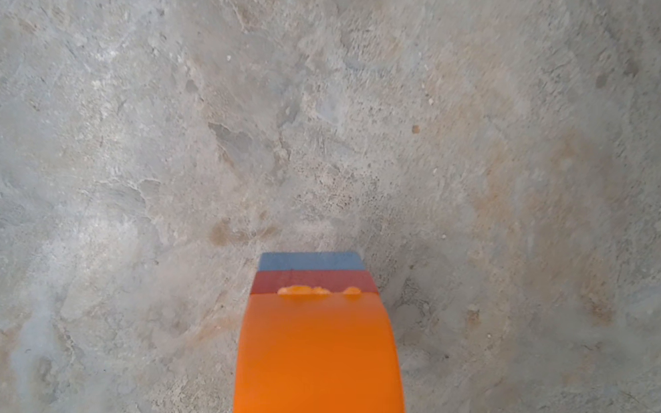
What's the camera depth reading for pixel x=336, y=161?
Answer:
Roughly 201 millimetres from the viewpoint.
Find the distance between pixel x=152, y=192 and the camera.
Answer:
About 195 millimetres from the camera.
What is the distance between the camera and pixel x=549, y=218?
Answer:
About 213 millimetres.
